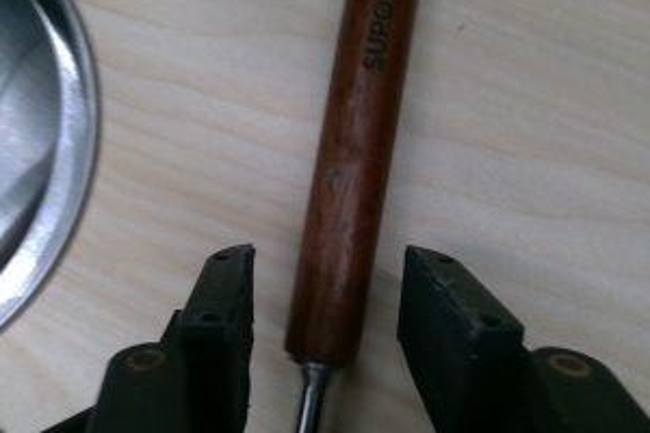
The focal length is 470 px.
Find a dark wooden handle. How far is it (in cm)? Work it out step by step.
Pixel: (358, 150)
Edge pixels: (316, 167), (386, 179)
Apparent span = √((386 − 316)² + (179 − 167)²) = 71 px
Actual span ≈ 1.6 cm
Depth = focal length × actual span ÷ apparent span = 470 × 1.6 ÷ 71 = 10.6 cm
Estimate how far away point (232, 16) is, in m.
0.130
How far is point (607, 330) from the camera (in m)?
0.114
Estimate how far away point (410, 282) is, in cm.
9.0
